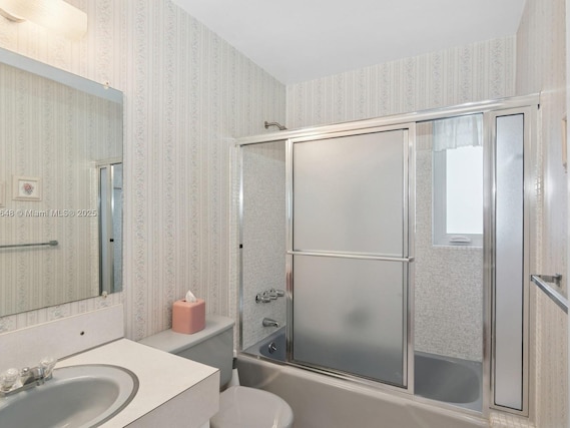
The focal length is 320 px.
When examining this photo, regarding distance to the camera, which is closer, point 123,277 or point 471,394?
point 123,277

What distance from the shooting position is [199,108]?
76.3 inches

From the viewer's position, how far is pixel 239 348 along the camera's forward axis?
2236mm

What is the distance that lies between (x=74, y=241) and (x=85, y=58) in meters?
0.77

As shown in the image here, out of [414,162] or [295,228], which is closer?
[414,162]

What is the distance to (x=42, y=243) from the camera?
122cm

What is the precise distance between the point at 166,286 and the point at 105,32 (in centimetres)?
124

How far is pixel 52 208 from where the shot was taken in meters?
1.24

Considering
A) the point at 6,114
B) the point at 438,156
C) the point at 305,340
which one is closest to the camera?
the point at 6,114

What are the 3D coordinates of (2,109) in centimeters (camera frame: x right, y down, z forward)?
(-97, -36, 111)

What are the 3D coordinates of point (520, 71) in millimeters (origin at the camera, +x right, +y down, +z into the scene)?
(1418, -855, 1909)

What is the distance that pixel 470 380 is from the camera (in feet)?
7.05

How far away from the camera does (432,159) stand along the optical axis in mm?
2396

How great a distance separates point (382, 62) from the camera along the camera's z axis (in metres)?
2.46

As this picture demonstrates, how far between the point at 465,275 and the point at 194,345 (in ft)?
6.23

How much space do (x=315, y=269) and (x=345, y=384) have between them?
2.16 ft

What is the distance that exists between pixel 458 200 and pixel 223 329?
1.92 m

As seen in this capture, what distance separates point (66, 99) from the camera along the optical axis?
129 centimetres

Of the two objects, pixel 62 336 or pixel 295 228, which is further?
pixel 295 228

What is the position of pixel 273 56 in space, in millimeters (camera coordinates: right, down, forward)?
(-80, -1164, 2371)

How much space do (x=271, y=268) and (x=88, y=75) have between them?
1.74m

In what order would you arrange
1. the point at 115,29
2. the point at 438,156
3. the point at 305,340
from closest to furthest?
1. the point at 115,29
2. the point at 305,340
3. the point at 438,156

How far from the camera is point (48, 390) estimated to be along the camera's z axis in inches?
40.4
